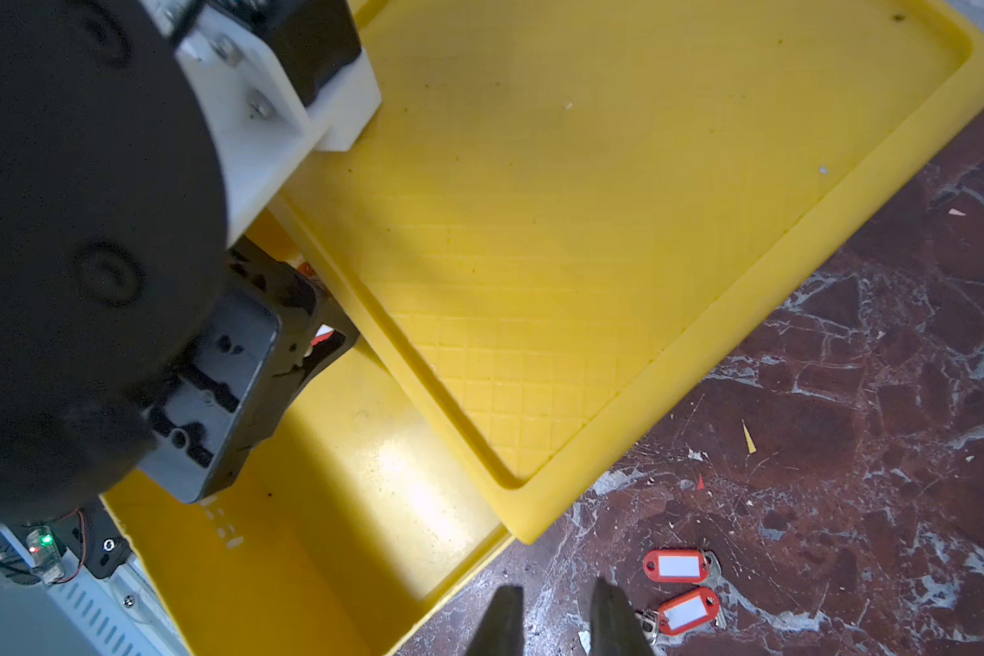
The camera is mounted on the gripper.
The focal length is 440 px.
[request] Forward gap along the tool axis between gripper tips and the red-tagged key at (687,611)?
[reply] 15.4 cm
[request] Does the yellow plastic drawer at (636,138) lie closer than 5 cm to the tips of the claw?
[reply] no
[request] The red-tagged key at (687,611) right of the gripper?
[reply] yes
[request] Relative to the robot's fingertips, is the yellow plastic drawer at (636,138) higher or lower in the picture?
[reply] higher
